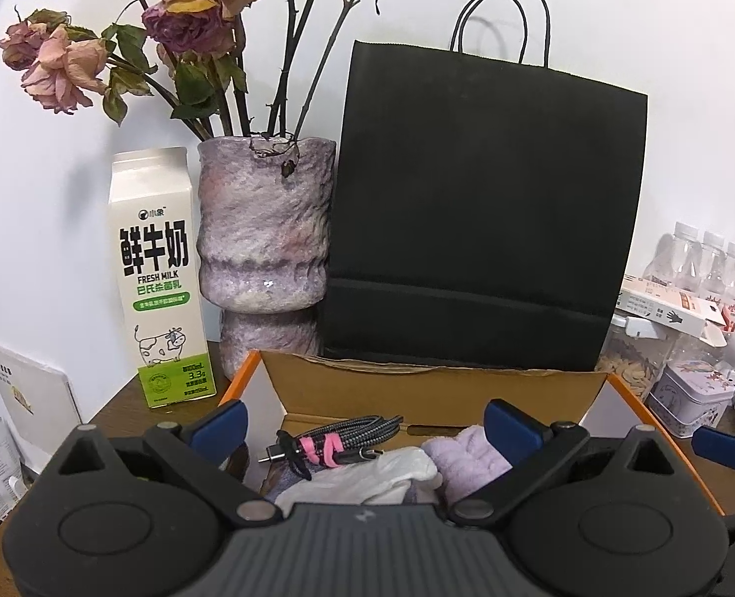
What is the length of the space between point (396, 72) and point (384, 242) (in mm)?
138

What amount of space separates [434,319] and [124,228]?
0.265 meters

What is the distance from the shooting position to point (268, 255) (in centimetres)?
28.6

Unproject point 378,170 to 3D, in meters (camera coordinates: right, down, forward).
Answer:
(0.008, -0.099, 0.275)

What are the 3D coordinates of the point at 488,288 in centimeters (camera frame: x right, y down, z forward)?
(9.9, -0.9, 29.2)

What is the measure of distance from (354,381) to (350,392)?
0.040 ft

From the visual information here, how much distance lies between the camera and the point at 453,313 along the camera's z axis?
0.990 feet

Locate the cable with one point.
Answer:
[340, 439]

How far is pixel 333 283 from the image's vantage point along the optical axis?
0.306 meters

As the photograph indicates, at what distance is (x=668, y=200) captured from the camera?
0.339 m

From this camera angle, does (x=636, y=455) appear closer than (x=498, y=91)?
Yes

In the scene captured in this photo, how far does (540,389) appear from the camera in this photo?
11.73 inches

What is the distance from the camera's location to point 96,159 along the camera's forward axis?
39.6 cm

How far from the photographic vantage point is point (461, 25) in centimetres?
30.4

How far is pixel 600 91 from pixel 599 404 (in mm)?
279

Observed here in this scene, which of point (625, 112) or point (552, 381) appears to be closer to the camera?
point (625, 112)

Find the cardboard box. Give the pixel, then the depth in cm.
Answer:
[417, 384], 30.0 cm

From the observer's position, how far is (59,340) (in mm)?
518

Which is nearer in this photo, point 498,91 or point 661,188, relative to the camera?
point 498,91
